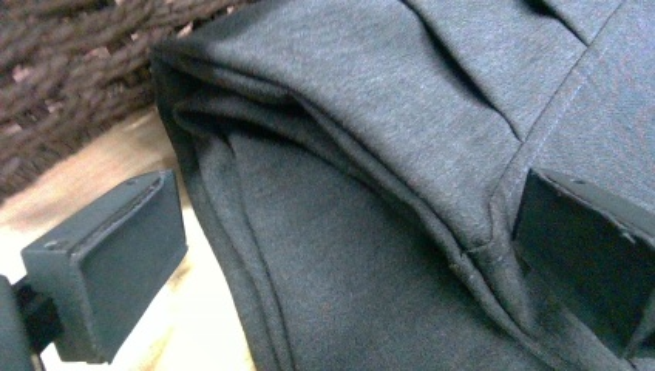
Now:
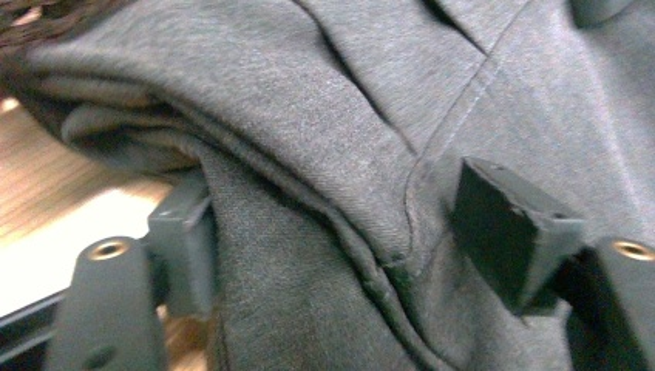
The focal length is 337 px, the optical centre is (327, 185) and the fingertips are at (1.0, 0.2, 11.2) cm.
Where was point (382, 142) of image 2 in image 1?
[473, 138]
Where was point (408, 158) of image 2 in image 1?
[510, 143]
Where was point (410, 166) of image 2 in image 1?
[511, 152]
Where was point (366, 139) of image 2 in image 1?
[455, 138]
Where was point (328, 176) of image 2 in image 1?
[420, 174]
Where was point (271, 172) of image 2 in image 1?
[372, 168]
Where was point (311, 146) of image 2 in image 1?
[408, 146]
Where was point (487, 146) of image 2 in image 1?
[593, 132]
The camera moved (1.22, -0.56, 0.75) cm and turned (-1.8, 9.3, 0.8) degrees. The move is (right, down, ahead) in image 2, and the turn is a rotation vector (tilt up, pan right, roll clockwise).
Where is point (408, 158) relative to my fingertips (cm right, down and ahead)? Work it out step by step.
In image 1: (510, 143)
Lens distortion: small
With the camera's turn undone = (510, 143) rotated by (1.8, -9.3, -0.8) degrees = (444, 133)
Parallax in x = 444 - 408 = 36 px
Pixels from centre = 444 - 327 = 117 px
Depth = (focal length × move right - pixels from centre × move ahead) / parallax = (337 × 1.22 - 117 × 0.75) / 36 = (411.14 - 87.75) / 36 = 323.39 / 36 = 9.0 cm
Right of the camera = (x - centre x) × depth / focal length = (408 - 327) × 9.0 / 337 = 2.2 cm
Down from the camera = (y - centre y) × depth / focal length = (158 - 185) × 9.0 / 337 = -0.7 cm
Offset = (right, down, depth) - fingertips = (2.2, -0.7, 9.0) - (1.0, 0.2, 11.2) = (1.2, -0.9, -2.2) cm
Would the fingertips close on that exact spot? maybe
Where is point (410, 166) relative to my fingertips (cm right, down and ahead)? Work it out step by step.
In image 1: (511, 152)
Lens distortion: small
With the camera's turn undone = (511, 152) rotated by (1.8, -9.3, -0.8) degrees = (445, 142)
Parallax in x = 445 - 410 = 35 px
Pixels from centre = 445 - 327 = 118 px
Depth = (focal length × move right - pixels from centre × move ahead) / parallax = (337 × 1.22 - 118 × 0.75) / 35 = (411.14 - 88.5) / 35 = 322.64 / 35 = 9.2 cm
Right of the camera = (x - centre x) × depth / focal length = (410 - 327) × 9.2 / 337 = 2.3 cm
Down from the camera = (y - centre y) × depth / focal length = (166 - 185) × 9.2 / 337 = -0.5 cm
Offset = (right, down, depth) - fingertips = (2.3, -0.5, 9.2) - (1.0, 0.2, 11.2) = (1.3, -0.7, -2.0) cm
Would the fingertips close on that exact spot? maybe
